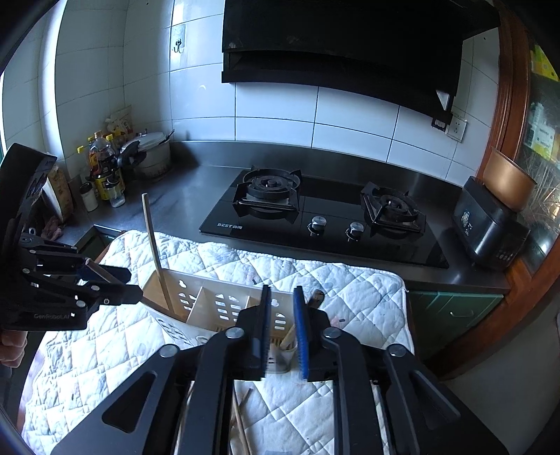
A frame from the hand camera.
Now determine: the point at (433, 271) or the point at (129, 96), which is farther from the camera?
The farther one is the point at (129, 96).
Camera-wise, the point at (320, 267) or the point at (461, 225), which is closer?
The closer one is the point at (320, 267).
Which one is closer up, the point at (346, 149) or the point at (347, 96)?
The point at (347, 96) is nearer the lens.
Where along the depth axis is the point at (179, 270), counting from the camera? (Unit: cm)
Estimated at 42.5 cm.
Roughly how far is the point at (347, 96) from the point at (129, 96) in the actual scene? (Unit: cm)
Around 105.1 cm.
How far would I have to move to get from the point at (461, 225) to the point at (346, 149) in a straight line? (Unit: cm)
About 54.6 cm apart.
